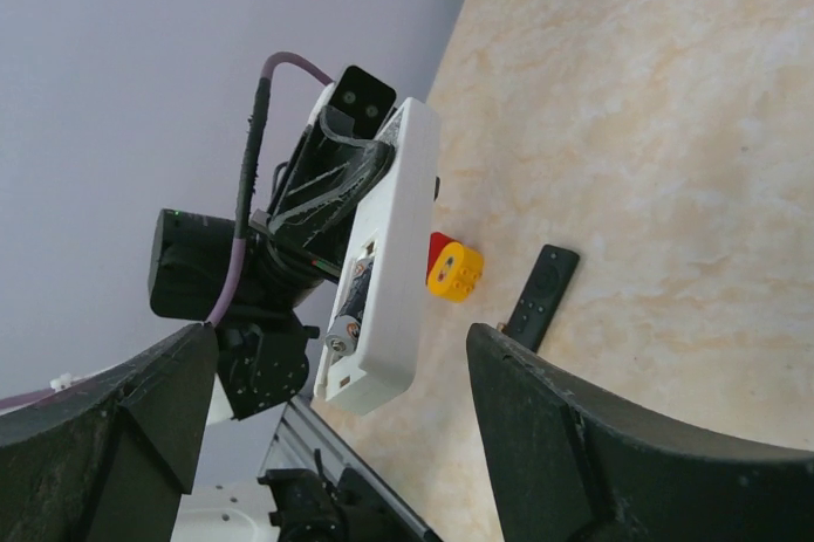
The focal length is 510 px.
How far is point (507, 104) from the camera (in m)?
0.61
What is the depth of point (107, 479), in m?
0.08
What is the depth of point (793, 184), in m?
0.34
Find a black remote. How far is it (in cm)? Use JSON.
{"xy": [556, 263], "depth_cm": 46.1}
